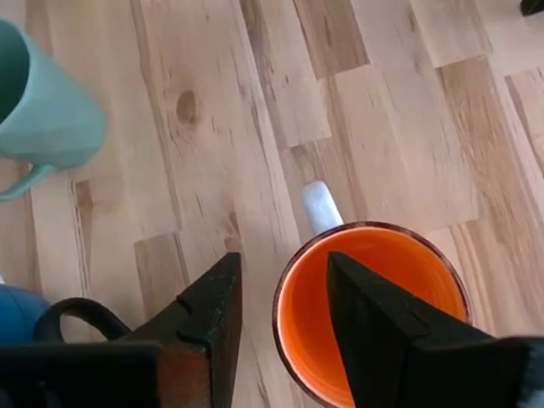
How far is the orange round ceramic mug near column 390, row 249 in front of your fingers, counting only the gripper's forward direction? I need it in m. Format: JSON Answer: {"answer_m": 0.064}
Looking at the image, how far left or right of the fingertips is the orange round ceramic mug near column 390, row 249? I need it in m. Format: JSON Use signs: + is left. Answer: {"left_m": -0.055}
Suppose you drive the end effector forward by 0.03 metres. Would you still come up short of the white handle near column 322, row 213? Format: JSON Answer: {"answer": true}
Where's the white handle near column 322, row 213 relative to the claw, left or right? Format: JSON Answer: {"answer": "right"}
